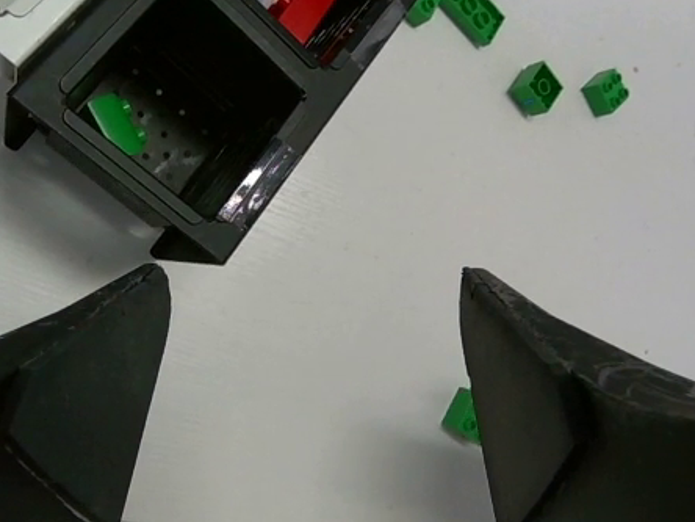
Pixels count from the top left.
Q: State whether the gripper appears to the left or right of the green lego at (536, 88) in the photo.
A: left
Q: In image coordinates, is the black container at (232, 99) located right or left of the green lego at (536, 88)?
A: left
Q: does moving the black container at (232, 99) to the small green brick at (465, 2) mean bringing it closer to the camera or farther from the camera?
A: farther
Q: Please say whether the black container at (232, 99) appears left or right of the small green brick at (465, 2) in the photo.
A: left
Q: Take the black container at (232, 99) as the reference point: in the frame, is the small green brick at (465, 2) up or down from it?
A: up
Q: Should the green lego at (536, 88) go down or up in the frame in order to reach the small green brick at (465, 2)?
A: up
